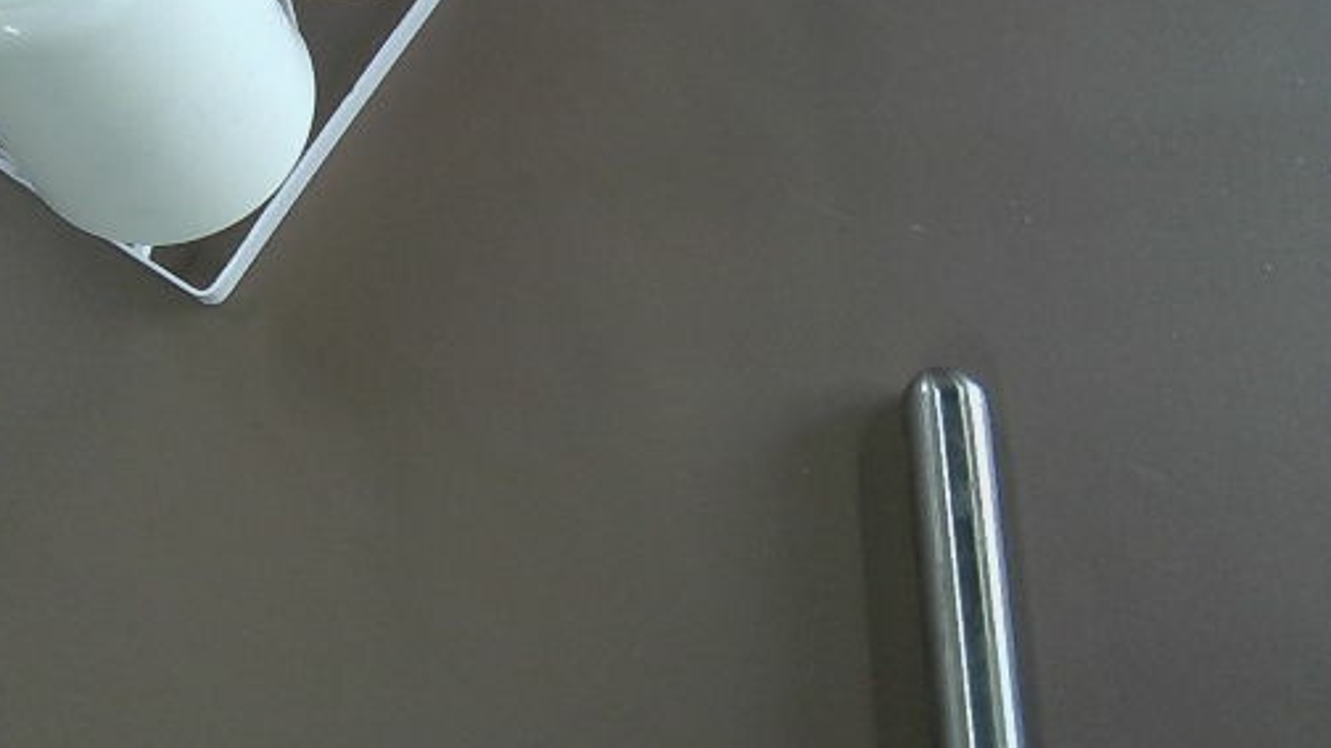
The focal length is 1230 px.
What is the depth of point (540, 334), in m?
0.377
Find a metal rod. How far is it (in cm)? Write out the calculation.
Pixel: (967, 588)
Opposite edges: (933, 670), (1015, 661)
Apparent span = √((1015 - 933)² + (670 - 661)²) = 82 px
True span ≈ 2.3 cm
Distance from the camera = focal length · true span / apparent span = 1230 · 2.3 / 82 = 34.5 cm
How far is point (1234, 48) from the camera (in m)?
0.399
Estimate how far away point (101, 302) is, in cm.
37.6
